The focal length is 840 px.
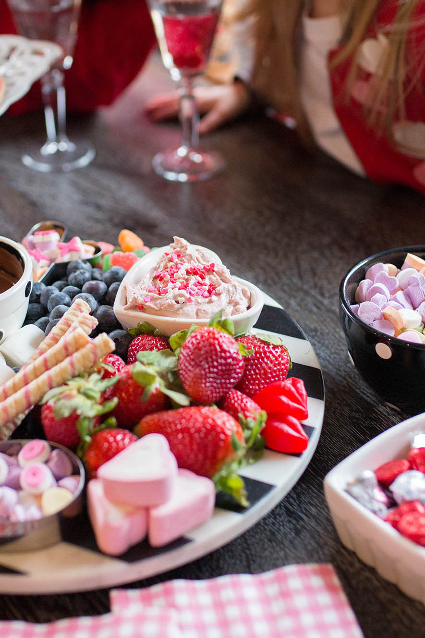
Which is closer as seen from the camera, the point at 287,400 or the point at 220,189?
the point at 287,400

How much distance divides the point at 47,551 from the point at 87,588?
5cm

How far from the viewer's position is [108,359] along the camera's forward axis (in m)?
0.84

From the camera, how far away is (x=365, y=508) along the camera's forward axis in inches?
28.7

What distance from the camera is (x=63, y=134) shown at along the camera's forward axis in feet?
5.25

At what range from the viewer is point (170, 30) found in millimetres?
1392

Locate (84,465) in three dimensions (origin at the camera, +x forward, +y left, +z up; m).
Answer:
(0.75, 0.11, -0.13)

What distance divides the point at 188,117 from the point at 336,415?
2.44 ft

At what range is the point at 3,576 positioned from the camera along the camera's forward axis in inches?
26.8

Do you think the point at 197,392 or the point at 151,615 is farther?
the point at 197,392

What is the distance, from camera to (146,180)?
4.76ft

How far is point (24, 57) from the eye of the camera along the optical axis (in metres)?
1.33

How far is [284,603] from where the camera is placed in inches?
27.3

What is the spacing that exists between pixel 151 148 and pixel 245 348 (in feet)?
2.65

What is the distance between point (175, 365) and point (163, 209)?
59cm

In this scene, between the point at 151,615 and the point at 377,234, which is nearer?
the point at 151,615

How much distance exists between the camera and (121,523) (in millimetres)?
685

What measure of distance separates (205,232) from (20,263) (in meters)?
0.43

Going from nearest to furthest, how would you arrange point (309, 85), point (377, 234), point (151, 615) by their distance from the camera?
point (151, 615) < point (377, 234) < point (309, 85)

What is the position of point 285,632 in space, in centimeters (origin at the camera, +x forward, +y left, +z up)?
(67, -5, -24)

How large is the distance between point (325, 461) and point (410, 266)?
258 mm

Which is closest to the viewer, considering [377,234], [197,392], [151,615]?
[151,615]

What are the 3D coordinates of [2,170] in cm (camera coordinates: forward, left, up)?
(147, 37, 26)
